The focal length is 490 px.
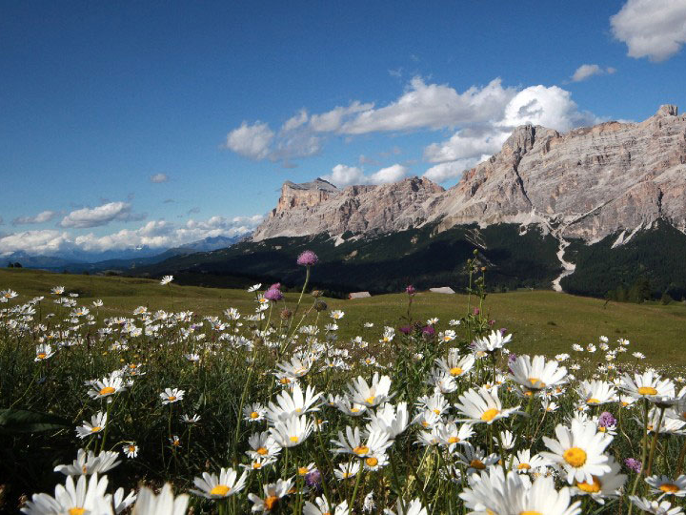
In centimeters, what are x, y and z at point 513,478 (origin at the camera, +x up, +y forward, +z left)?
(-62, 135, -48)

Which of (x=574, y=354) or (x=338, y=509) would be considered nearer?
(x=338, y=509)

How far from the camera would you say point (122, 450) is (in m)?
3.81

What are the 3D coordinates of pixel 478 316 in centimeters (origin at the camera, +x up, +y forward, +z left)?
(-50, 413, -117)

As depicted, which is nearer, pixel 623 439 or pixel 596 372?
pixel 623 439

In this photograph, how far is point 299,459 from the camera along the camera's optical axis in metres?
3.43

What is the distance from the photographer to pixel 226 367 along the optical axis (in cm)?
535

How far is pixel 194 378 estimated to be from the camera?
203 inches

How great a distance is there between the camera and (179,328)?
25.9 feet

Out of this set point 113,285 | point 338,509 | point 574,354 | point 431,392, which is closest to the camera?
point 338,509

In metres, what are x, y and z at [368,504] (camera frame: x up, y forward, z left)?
(-1.09, 2.18, -0.12)

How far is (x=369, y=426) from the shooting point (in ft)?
7.18

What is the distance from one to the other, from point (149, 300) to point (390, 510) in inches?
1375

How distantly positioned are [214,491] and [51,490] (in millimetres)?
2224

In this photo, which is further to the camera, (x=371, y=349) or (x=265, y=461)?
(x=371, y=349)

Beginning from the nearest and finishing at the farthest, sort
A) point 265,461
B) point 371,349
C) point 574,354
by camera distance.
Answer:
point 265,461 < point 371,349 < point 574,354

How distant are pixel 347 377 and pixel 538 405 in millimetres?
2198

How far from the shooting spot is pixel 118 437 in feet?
12.7

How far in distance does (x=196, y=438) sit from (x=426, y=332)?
2313 millimetres

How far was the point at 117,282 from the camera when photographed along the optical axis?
171 ft

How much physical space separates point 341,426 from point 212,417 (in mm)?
1104

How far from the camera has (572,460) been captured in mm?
1517

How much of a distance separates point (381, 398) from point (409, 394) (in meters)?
2.05
